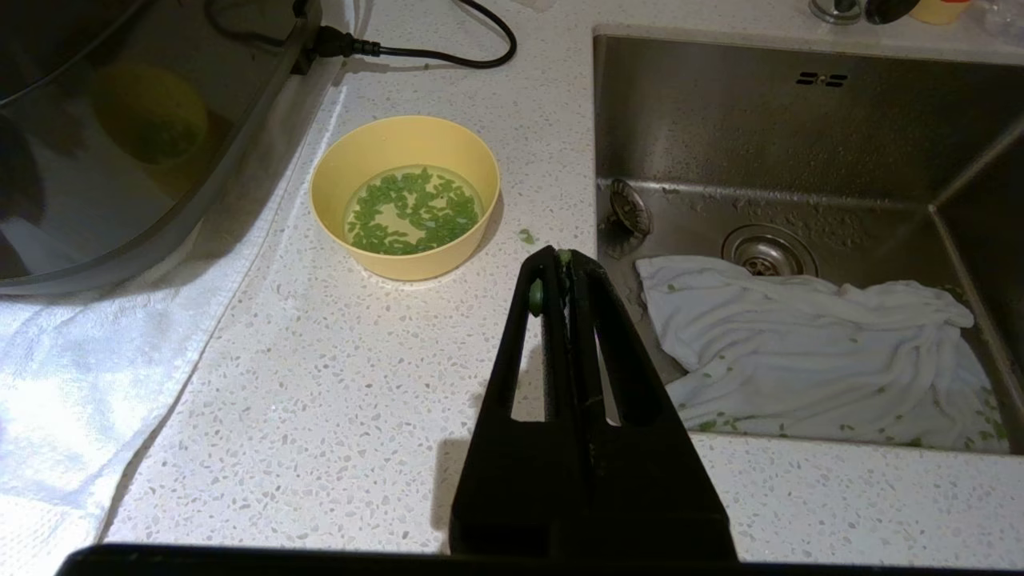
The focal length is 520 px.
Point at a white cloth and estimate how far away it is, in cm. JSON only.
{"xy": [819, 361], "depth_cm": 46.4}
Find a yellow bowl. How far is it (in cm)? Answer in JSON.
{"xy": [403, 141], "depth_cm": 35.3}
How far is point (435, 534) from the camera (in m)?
0.27
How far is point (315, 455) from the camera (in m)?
0.29
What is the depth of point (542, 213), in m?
0.36
